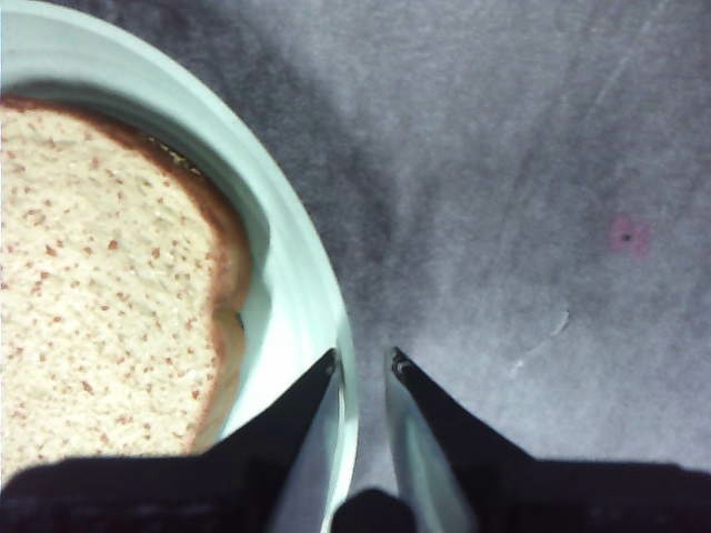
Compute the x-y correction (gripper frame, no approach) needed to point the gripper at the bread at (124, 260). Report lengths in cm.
left: 6.5 centimetres, then up: 2.4 centimetres
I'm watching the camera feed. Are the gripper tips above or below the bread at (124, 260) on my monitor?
below
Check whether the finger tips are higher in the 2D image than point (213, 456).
yes
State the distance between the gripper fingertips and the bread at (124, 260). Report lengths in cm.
around 7.1 centimetres
